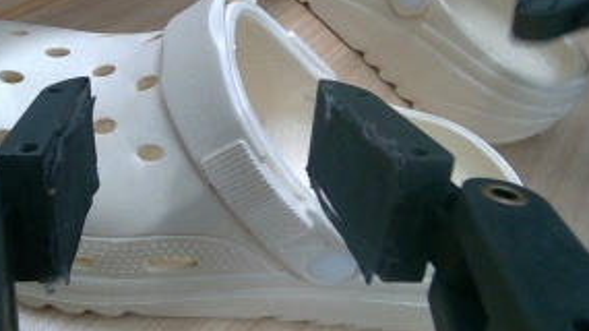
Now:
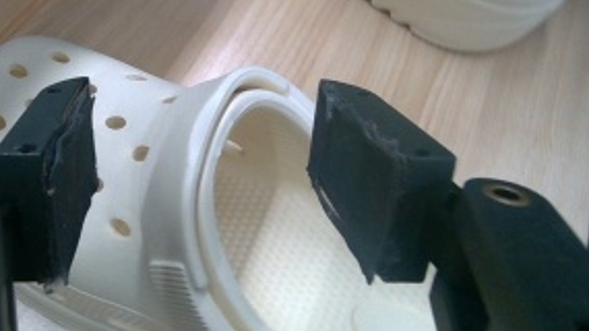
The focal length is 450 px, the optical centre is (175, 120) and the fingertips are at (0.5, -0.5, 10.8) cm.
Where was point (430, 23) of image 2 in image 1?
[434, 103]
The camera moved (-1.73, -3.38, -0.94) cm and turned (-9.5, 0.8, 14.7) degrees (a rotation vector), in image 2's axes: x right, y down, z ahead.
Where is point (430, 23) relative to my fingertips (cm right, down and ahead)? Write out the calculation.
In image 1: (434, 103)
Lens distortion: small
Without the rotation = (434, 103) rotated by (9.5, -0.8, -14.7) degrees = (411, -38)
Parallax in y = -38 - 23 = -61 px
Pixels from centre = -38 - 120 = -158 px
Depth = (focal length × move down - pixels from centre × move ahead) / parallax = (450 × (-3.38) - (-158) × (-0.94)) / (-61) = (-1521 - 148.52) / (-61) = -1669.52 / (-61) = 27.4 cm
Right of the camera ≈ 15.7 cm
Down from the camera ≈ -5.9 cm
From the fingertips = (right, down, depth) - fingertips = (15.7, -5.9, 27.4) - (0.5, -0.5, 10.8) = (15.2, -5.4, 16.6) cm
Between the fingers? no
